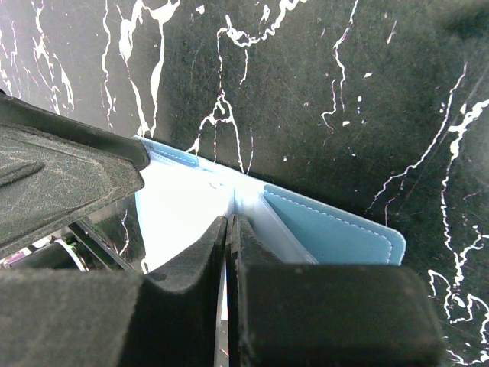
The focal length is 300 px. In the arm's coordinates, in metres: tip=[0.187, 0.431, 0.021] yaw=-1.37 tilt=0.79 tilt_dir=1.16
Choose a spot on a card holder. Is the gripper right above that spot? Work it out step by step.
Card holder: pixel (189, 190)
Spot straight below the gripper: (237, 214)
Gap right in the picture ≈ -0.027 m
Gap up in the picture ≈ 0.009 m
Picture right, in the arm's axes = (cos(yaw), sin(yaw)) = (cos(-1.37), sin(-1.37)) = (0.199, -0.980)
Picture up, in the arm's axes = (-sin(yaw), cos(yaw)) = (0.980, 0.199)
Move = gap right * picture right + gap up * picture up = -0.027 * (0.199, -0.980) + 0.009 * (0.980, 0.199) = (0.003, 0.028) m
Target = tip + move = (0.187, 0.431) + (0.003, 0.028) = (0.190, 0.459) m
Distance to move = sqrt(0.003^2 + 0.028^2) = 0.028 m
Lined up (within 0.02 m)? 0.028 >= 0.02, so no
